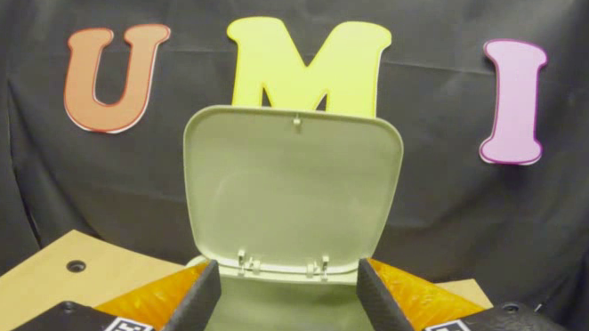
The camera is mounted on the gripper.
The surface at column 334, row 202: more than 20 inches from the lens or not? no
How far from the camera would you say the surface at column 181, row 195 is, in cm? 61.6 centimetres
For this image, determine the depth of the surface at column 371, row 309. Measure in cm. 12.4 centimetres
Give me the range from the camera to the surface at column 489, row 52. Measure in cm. 44.0 centimetres
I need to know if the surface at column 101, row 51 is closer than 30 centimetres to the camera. no
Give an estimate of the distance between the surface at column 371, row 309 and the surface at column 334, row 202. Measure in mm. 139 millimetres
